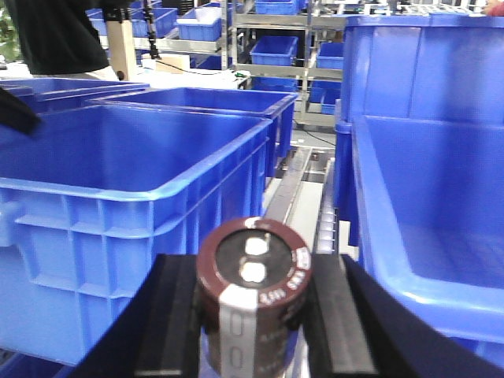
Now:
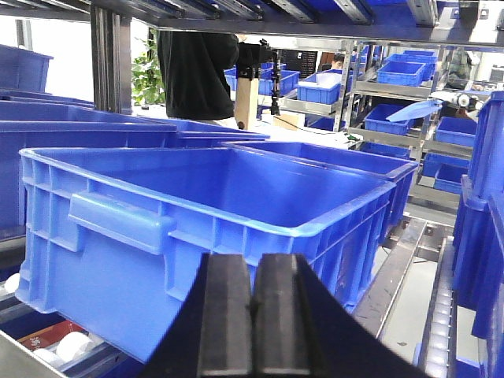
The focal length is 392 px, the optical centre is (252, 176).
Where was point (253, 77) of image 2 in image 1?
[124, 19]
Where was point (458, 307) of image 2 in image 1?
[340, 221]
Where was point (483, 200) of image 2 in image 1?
[348, 123]
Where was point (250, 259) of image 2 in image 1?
[113, 231]
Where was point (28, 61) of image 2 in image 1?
out of view
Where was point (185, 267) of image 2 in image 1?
[46, 251]
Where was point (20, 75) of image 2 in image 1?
out of view
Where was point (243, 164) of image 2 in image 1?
[119, 121]
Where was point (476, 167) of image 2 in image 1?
[341, 92]
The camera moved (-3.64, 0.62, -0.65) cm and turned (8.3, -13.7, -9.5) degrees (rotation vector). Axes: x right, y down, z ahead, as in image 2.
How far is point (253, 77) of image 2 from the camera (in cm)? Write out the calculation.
In image 1: (124, 19)
Lens distortion: small
Corrected for the turn = (124, 19) rotated by (-8.3, 13.7, 9.5) degrees = (246, 77)
Disparity in x = 246 - 253 = -7 px, too small to triangulate
Estimated depth ≈ 192.0 cm
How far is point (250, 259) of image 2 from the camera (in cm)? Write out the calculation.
In image 1: (113, 231)
Lens distortion: small
Corrected for the turn = (113, 231) rotated by (-8.3, 13.7, 9.5) degrees = (198, 270)
Disparity in x = 198 - 250 = -52 px
Pixels from centre = 198 - 252 = -54 px
Depth = (focal length · move right - pixels from centre · move ahead) / disparity = (392 · (-3.64) - (-54) · (-0.65)) / (-52) = (-1426.88 - 35.1) / (-52) = -1461.98 / (-52) = 28.1 cm
